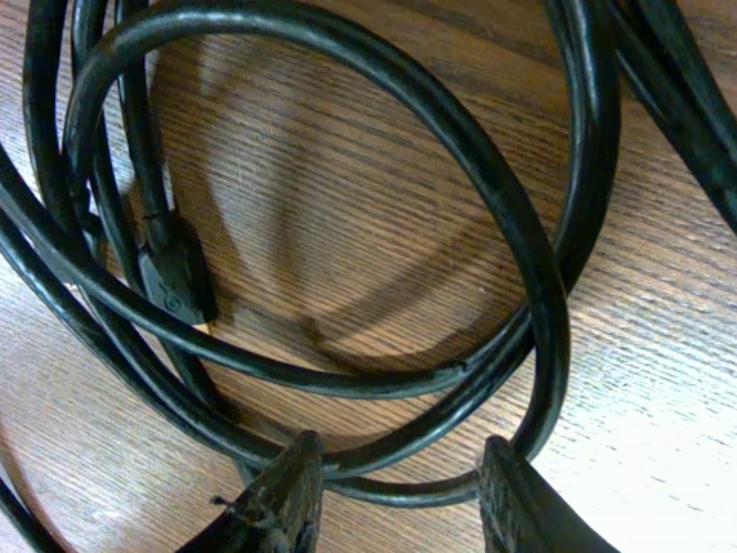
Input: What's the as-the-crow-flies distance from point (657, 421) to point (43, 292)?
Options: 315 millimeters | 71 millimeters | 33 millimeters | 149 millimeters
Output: 149 millimeters
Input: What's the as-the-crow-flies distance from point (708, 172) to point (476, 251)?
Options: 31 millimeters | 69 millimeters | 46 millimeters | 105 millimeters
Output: 46 millimeters
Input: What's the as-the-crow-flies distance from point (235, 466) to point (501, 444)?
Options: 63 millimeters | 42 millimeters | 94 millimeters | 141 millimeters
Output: 94 millimeters
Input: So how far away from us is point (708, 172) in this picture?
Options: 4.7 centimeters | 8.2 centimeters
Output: 8.2 centimeters
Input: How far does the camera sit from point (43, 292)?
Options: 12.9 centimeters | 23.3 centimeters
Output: 12.9 centimeters
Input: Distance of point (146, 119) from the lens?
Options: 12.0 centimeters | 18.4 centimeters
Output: 12.0 centimeters
